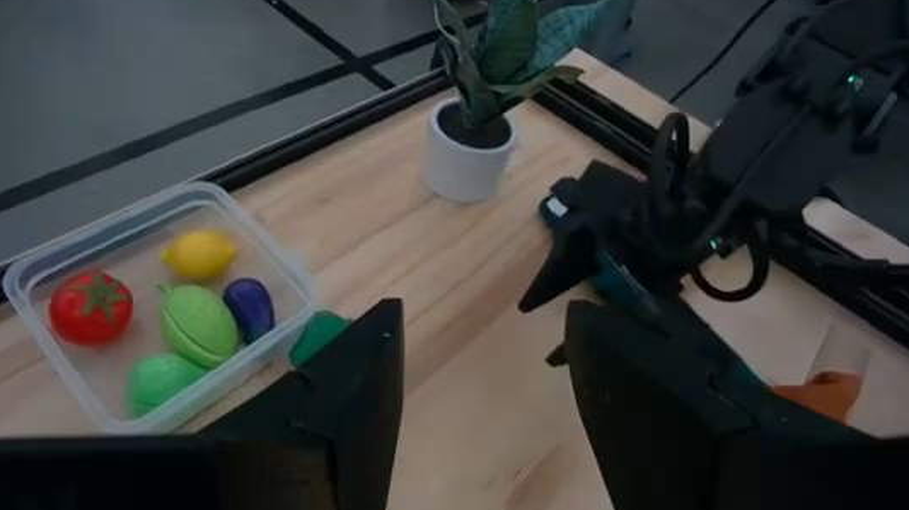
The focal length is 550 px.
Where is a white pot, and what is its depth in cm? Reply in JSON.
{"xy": [469, 152], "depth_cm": 56.7}
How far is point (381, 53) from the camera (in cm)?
245.1
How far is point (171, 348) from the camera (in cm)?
41.3
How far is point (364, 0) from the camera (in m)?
2.754
